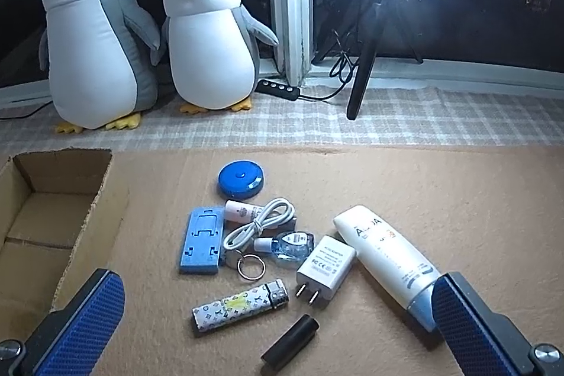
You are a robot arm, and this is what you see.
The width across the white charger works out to 0.036 m.
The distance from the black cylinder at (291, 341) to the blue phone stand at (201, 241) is 0.134 m.
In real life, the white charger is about 0.059 m long.
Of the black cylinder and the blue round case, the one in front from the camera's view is the black cylinder.
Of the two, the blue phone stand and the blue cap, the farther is the blue phone stand.
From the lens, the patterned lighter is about 0.287 m away.
